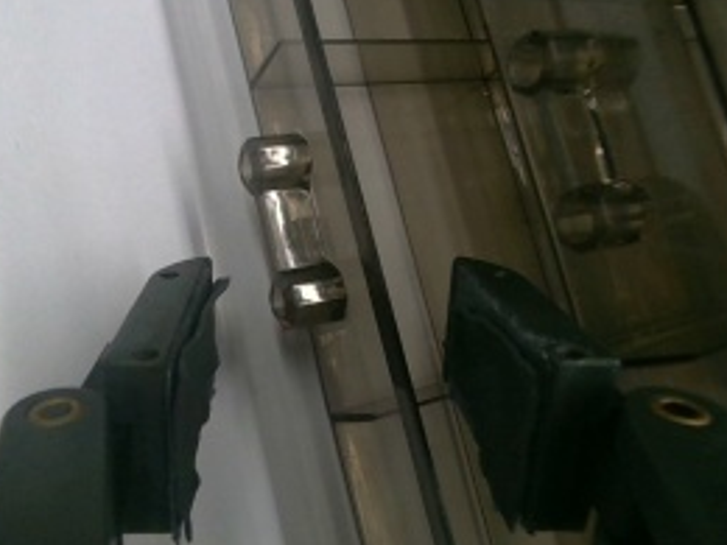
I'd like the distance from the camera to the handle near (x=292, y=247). 10.2 centimeters
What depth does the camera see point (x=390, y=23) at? 14.4 centimeters
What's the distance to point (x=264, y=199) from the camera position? 10.5 centimeters
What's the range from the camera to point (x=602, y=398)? 6.8 centimeters
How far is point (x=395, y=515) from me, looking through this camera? 12.2 centimeters
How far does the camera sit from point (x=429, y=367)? 12.8 centimeters
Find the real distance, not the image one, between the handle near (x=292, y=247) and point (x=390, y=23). 7.1 centimeters
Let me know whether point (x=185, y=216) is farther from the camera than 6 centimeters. yes
